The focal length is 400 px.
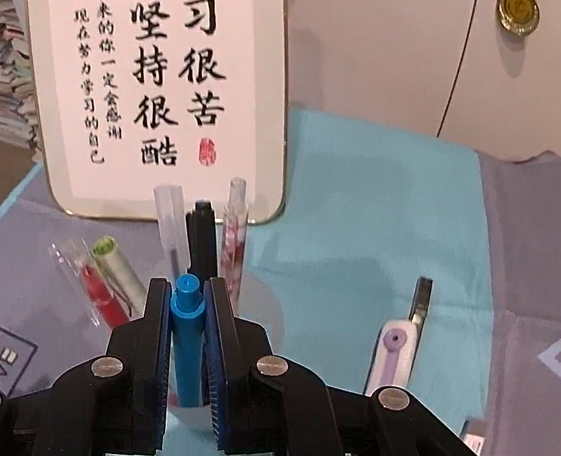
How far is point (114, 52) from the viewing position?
9.48 inches

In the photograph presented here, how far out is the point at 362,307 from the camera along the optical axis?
27.6 cm

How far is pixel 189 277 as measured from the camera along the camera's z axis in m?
0.11

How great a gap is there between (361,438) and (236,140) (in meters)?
0.23

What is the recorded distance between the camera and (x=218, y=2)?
230 mm

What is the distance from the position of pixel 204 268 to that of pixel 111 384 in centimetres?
10.5

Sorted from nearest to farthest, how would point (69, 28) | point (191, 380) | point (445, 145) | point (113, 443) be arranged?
point (113, 443) → point (191, 380) → point (69, 28) → point (445, 145)

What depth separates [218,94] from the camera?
0.855 feet

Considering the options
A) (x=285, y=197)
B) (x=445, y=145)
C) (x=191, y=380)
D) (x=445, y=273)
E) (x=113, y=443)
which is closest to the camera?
(x=113, y=443)

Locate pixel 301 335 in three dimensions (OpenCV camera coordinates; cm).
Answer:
(1.6, 7.2, 26.2)

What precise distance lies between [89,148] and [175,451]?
0.744ft

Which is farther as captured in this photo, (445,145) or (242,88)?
(445,145)

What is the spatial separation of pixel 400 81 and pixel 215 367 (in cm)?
55.8

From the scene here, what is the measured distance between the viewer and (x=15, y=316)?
0.800 feet

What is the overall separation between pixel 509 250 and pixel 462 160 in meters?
0.11

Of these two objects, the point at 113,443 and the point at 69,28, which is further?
the point at 69,28

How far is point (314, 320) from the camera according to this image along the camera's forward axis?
26.9 cm

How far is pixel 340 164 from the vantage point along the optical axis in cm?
35.7

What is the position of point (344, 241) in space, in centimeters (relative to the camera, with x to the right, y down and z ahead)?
(5.0, 1.1, 30.9)

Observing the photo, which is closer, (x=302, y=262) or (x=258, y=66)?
(x=258, y=66)

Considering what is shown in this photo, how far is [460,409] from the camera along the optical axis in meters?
0.23

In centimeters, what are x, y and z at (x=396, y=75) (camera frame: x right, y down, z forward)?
(18.1, -21.5, 54.2)
